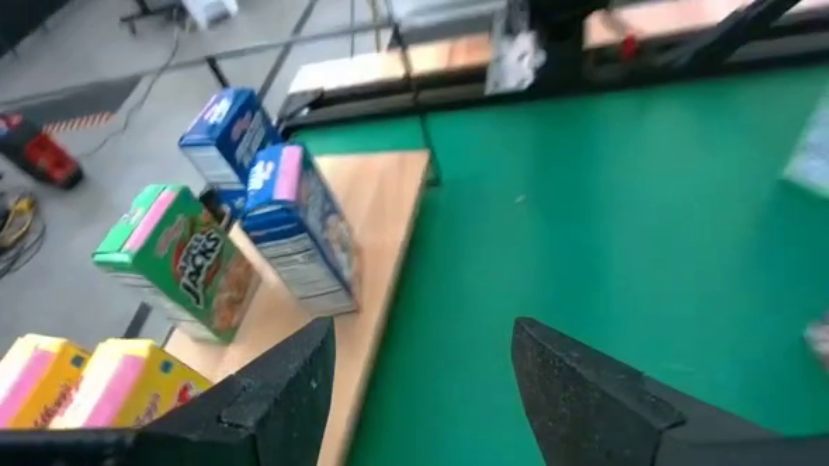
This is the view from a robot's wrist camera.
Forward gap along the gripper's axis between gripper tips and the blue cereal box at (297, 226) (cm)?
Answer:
Around 18.1 centimetres
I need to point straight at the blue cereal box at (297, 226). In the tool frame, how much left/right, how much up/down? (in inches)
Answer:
2.6 inches to the left, then 1.0 inches down
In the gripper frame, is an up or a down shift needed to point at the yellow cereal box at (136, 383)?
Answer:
Down
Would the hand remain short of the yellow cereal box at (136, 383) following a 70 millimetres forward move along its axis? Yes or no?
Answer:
Yes
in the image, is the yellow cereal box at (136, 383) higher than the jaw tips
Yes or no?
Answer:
No
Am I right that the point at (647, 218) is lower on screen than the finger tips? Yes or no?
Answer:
No
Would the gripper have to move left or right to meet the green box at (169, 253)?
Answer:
Left
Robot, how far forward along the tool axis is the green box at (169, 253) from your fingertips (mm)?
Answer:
Around 209 millimetres
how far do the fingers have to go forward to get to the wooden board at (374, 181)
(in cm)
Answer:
Around 36.1 centimetres
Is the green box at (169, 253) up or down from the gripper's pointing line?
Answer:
Down
